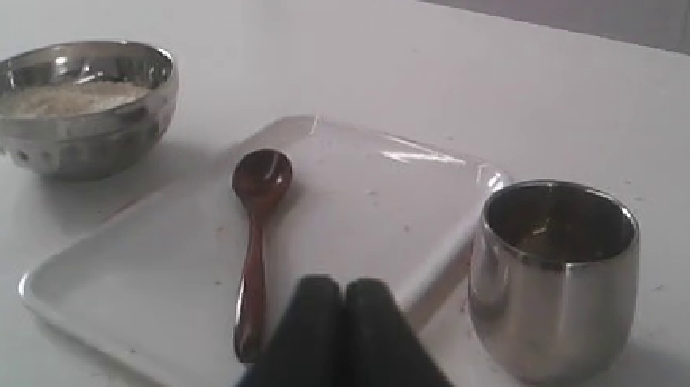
The physical width of the cup at (x=555, y=243) comes out to 7.4 centimeters.
The vector from the handle at (x=249, y=319) to the tray at (x=379, y=206) has a length of 13.5 centimeters.
The 3D distance between the bowl at (x=115, y=84) and the cup at (x=555, y=243) comes to 34.1 centimeters.
